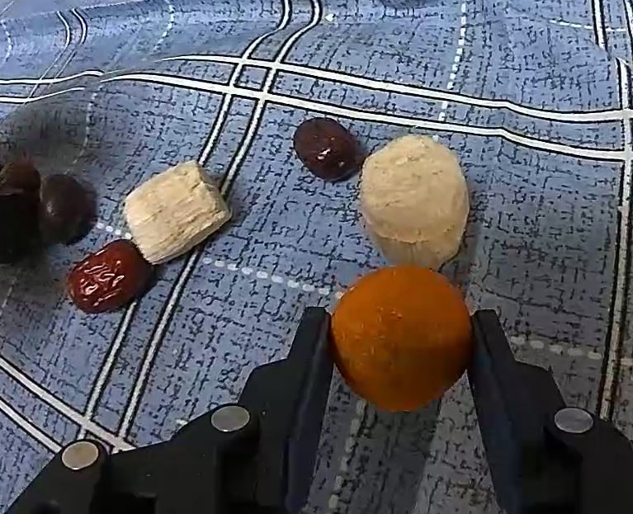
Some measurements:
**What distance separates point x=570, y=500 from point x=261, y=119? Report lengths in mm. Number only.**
172

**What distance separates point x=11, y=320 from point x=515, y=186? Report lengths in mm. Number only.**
203

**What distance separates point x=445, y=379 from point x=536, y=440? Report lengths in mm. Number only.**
34

